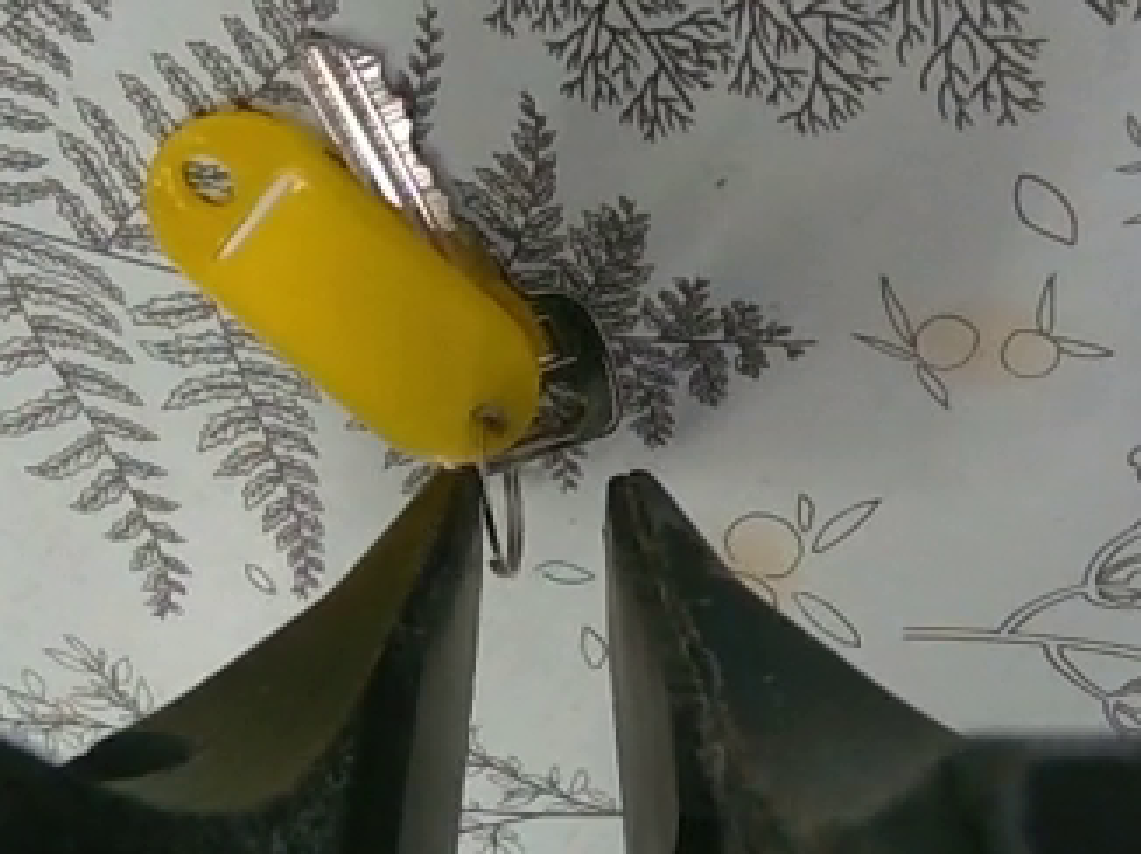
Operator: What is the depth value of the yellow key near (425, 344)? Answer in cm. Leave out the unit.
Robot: 14.6
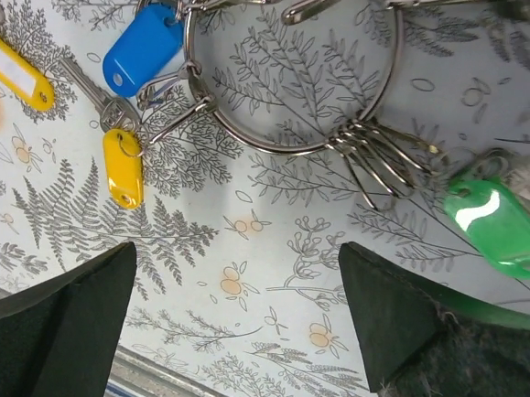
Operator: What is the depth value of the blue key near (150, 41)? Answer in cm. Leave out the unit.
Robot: 15.3
